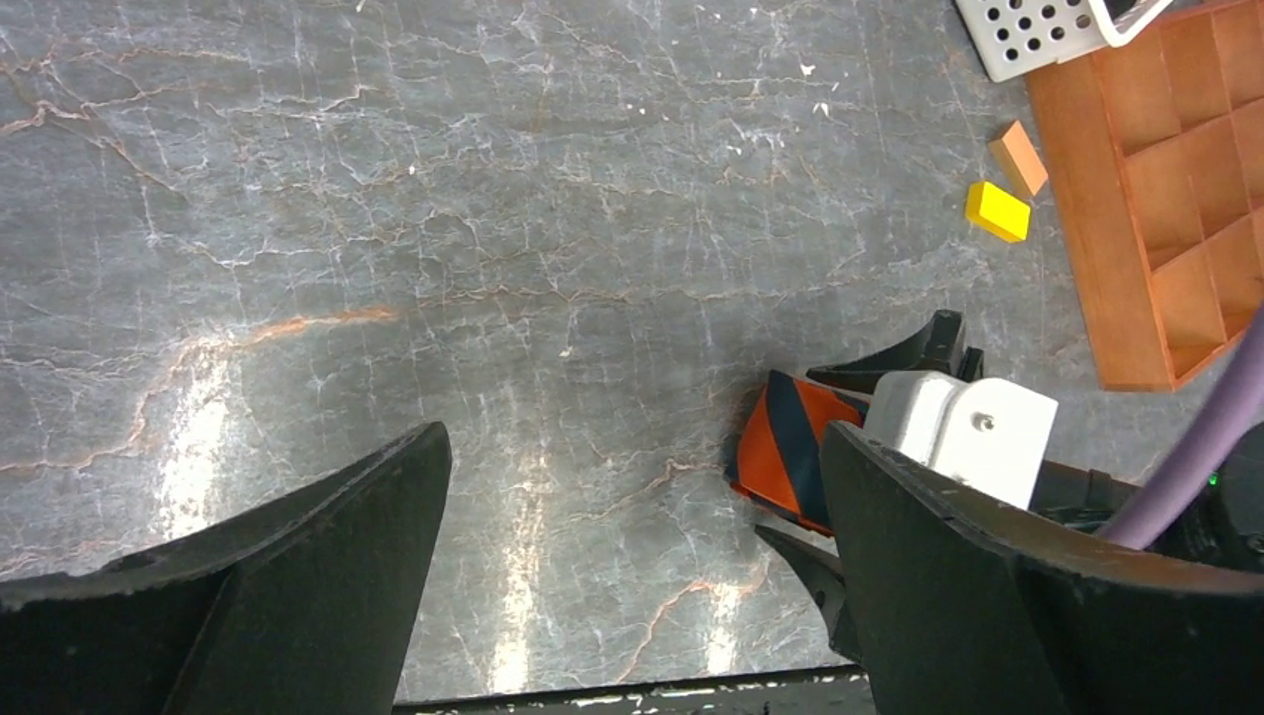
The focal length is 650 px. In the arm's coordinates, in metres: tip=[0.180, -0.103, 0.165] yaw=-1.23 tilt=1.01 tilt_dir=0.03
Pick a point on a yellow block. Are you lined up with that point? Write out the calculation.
Yellow block: at (997, 212)
Where the gripper would land if lowered straight down: (483, 418)
Gap right in the image ~ 0.342 m
Gap up in the image ~ 0.132 m
Image right, in the arm's axes = (cos(yaw), sin(yaw)) = (cos(-1.23), sin(-1.23)) = (0.334, -0.942)
Image up, in the arm's axes = (-sin(yaw), cos(yaw)) = (0.942, 0.334)
Move = gap right * image right + gap up * image up = 0.342 * (0.334, -0.942) + 0.132 * (0.942, 0.334) = (0.239, -0.278) m
Target = tip + move = (0.180, -0.103) + (0.239, -0.278) = (0.419, -0.381) m
Distance to move = sqrt(0.239**2 + (-0.278)**2) = 0.367 m
Lined up (within 0.02 m)? 0.367 >= 0.02, so no
